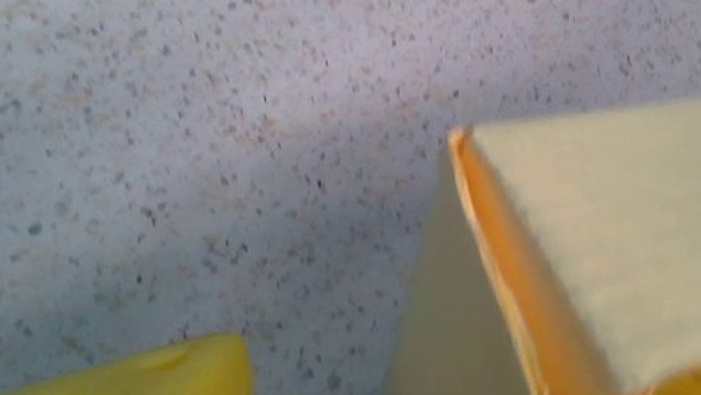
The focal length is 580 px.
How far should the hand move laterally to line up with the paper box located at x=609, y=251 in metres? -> right 0.019 m
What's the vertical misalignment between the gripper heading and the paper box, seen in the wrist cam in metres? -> up 0.032 m
